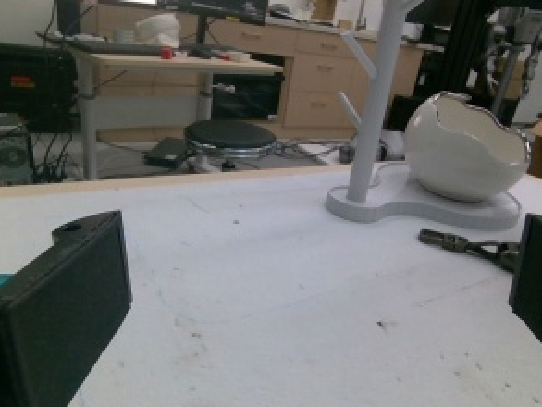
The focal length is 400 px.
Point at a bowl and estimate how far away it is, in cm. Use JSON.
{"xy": [465, 154], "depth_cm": 40.1}
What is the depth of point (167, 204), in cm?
36.9
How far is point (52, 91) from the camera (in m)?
2.317
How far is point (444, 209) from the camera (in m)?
0.417
